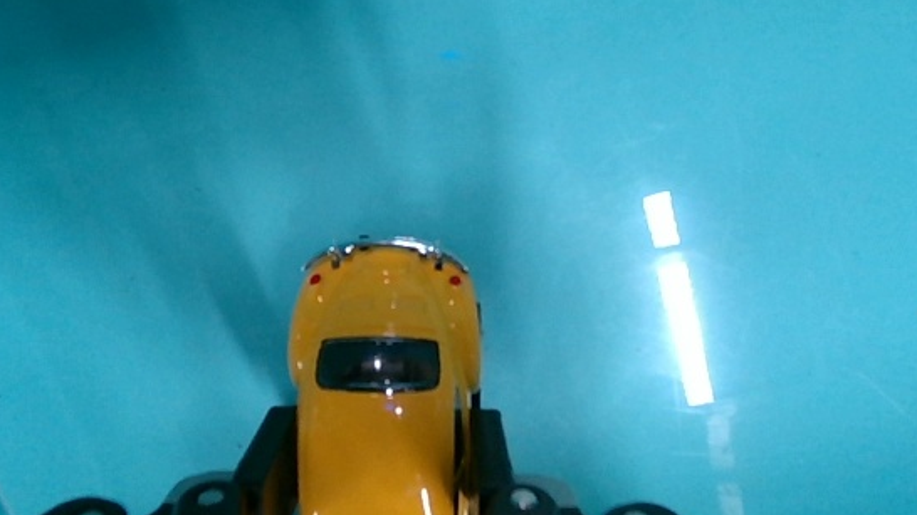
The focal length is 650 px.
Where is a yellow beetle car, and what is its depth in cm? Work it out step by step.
Position in the image: (383, 338)
Opposite edges: (298, 424), (469, 424)
Size in pixels = 469 - 298 = 171 px
Physical size ≈ 3.7 cm
Depth = focal length · physical size / size in pixels = 650 · 3.7 / 171 = 14.1 cm
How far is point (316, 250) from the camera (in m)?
0.166
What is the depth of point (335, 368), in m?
0.134
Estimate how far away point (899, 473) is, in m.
0.176
